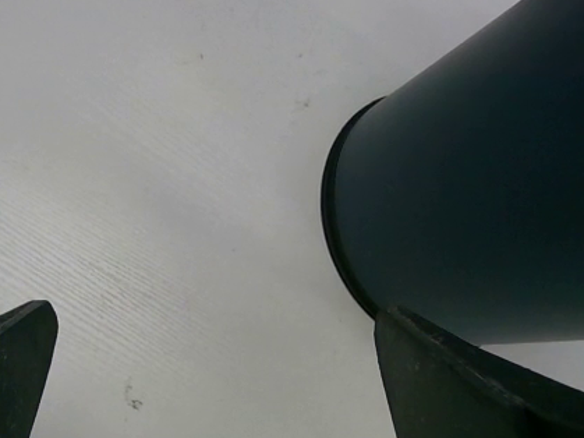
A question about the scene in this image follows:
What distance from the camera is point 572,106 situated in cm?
25.4

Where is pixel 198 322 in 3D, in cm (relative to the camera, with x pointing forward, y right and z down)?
(37.6, -6.6, 7.3)

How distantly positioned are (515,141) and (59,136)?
285 millimetres

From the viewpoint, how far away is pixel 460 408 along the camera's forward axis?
9.9cm

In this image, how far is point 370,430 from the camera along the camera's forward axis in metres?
0.412

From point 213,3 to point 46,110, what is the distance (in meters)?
0.167

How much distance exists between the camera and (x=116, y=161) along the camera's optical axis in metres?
0.381

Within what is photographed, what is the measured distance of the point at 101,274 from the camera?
0.356 metres

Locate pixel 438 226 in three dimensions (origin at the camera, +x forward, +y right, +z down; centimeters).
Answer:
(33.6, 8.7, 0.5)

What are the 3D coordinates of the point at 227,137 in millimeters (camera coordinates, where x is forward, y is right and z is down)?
(423, -50, -63)

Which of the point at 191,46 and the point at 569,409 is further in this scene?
the point at 191,46

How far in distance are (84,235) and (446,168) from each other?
23.4cm

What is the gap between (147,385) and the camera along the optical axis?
0.350m

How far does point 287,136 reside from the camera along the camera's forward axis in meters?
0.447

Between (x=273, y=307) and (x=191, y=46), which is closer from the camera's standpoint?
(x=273, y=307)

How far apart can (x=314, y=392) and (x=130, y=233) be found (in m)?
0.177

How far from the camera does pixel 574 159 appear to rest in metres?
0.254

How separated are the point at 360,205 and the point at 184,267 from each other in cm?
13.4

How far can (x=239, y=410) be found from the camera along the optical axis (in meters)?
0.372

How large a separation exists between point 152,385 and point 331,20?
1.132ft

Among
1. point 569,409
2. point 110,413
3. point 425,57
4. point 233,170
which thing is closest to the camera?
point 569,409

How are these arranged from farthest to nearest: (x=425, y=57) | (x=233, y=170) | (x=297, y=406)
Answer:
(x=425, y=57)
(x=233, y=170)
(x=297, y=406)

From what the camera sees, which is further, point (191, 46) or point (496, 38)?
point (191, 46)
